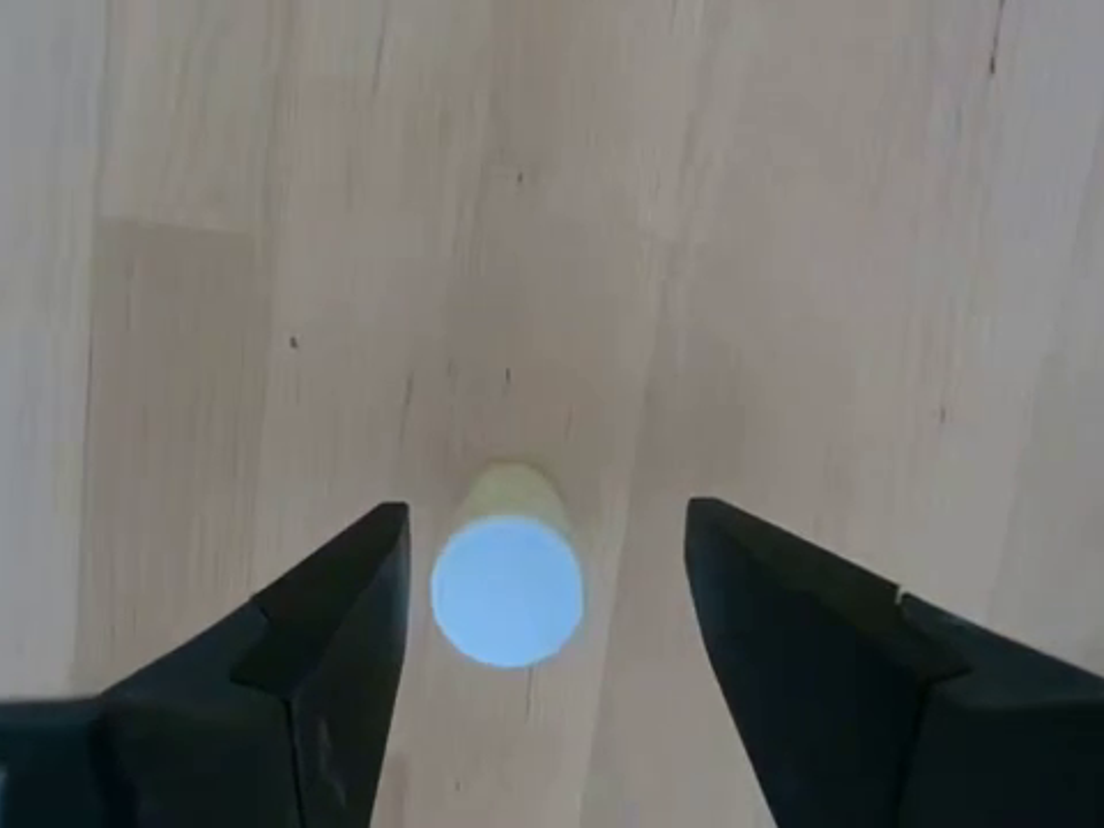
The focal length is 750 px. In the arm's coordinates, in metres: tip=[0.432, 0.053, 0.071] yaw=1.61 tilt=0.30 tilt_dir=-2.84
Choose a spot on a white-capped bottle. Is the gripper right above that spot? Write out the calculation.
White-capped bottle: at (509, 589)
Going straight down, the gripper lands at: (552, 477)
Error right in the image: about -0.007 m
Error up in the image: about -0.012 m
Image right, in the arm's axes = (cos(yaw), sin(yaw)) = (cos(1.61), sin(1.61)) = (-0.039, 0.999)
Image up, in the arm's axes = (-sin(yaw), cos(yaw)) = (-0.999, -0.039)
Move = error right * image right + error up * image up = -0.007 * (-0.039, 0.999) + (-0.012) * (-0.999, -0.039) = (0.012, -0.007) m
Target = tip + move = (0.432, 0.053) + (0.012, -0.007) = (0.444, 0.046) m
Length of the move = sqrt(0.012^2 + (-0.007)^2) = 0.014 m
Lined up (within 0.02 m)? 0.014 < 0.02, so yes
